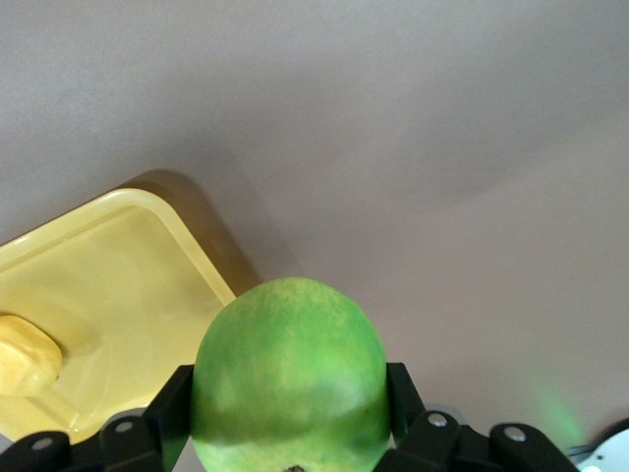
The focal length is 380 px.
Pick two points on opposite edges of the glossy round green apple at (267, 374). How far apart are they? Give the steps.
True size ≈ 7.0 cm
Edges: (194, 374), (385, 374)
Size in the image = 385 - 194 = 191 px
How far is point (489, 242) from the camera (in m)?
0.357
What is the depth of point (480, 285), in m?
0.381
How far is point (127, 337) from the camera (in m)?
0.396
